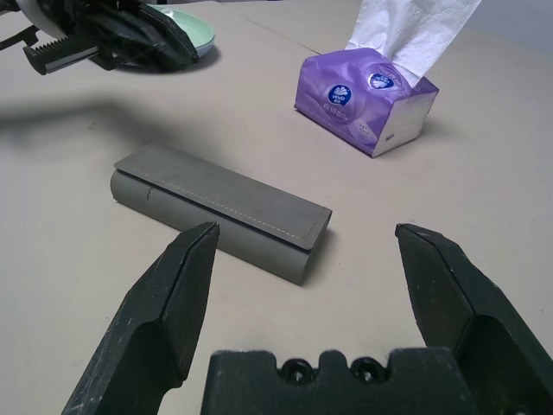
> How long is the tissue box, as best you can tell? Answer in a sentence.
It's about 150 millimetres long.
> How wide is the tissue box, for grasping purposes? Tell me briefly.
Somewhere near 89 millimetres.
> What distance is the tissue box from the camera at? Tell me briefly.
341 millimetres or so.
